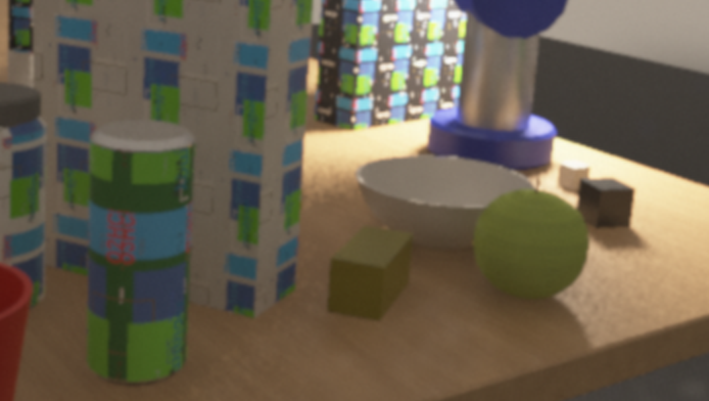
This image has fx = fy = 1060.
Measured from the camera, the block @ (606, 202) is 88 cm away.
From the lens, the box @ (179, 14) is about 64 cm away.
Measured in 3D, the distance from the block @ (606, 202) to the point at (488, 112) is 21 cm.
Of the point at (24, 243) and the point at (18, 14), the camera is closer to the point at (24, 243).
